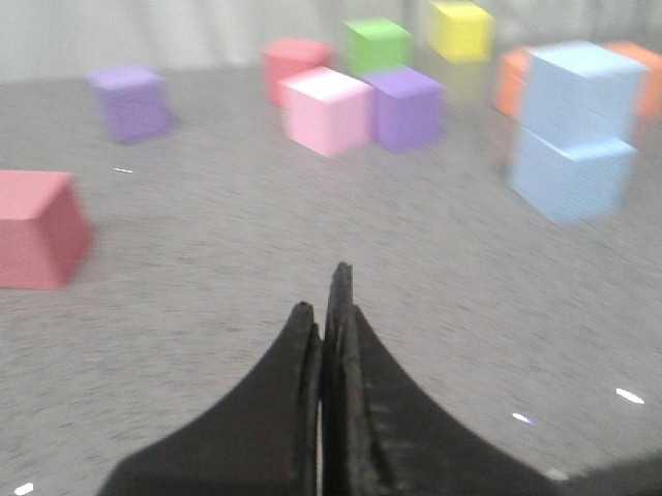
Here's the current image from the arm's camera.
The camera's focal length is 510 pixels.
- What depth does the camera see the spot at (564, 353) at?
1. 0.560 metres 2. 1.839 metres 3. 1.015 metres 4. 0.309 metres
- 4
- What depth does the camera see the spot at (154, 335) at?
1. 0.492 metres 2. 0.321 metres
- 2
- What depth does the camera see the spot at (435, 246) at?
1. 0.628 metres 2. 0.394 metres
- 2
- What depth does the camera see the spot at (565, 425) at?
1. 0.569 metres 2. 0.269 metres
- 2
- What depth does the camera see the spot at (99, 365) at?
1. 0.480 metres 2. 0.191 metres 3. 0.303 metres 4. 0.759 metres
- 3
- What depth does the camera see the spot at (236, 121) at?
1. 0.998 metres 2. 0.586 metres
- 2
